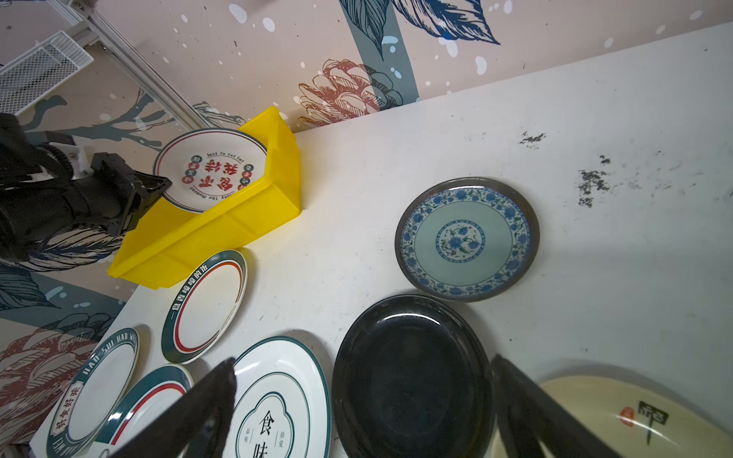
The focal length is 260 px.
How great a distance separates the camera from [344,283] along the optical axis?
34.2 centimetres

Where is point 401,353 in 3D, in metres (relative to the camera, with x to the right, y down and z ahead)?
(0.037, 0.120, 0.259)

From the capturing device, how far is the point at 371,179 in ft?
1.404

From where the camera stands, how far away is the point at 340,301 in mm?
330

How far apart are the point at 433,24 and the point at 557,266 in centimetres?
38.2

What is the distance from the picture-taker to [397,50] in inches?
17.94

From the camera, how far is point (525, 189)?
0.301 m

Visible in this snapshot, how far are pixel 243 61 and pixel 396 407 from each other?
26.06 inches

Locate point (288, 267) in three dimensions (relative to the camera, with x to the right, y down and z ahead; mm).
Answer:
(-121, 61, 404)

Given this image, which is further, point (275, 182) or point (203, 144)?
point (203, 144)

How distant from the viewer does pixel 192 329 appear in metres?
0.425

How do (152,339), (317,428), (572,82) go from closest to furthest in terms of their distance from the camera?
(317,428) → (572,82) → (152,339)

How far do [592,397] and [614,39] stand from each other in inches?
17.24

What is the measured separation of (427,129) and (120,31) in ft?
2.389

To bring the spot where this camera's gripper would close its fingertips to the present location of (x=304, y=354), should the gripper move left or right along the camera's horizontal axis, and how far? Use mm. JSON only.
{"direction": "left", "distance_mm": 70}

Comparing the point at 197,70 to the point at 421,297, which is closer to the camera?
the point at 421,297

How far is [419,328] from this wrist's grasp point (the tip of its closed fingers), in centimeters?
17.9

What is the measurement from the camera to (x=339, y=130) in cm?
56.0

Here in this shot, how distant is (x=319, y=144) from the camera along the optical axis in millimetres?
571

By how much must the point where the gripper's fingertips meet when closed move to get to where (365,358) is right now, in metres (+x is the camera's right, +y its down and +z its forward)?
(0.001, 0.079, 0.175)

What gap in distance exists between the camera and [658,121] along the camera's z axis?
274mm

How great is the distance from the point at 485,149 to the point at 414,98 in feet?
0.702

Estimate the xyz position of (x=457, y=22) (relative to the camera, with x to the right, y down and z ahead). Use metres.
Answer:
(0.144, -0.295, 0.399)

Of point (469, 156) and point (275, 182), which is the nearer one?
point (469, 156)

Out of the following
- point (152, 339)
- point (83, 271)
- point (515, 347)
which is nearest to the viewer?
point (515, 347)

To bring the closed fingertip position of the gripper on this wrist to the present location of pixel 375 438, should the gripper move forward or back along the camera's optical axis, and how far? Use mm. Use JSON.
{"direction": "forward", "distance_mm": 133}

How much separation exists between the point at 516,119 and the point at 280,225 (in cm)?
40.9
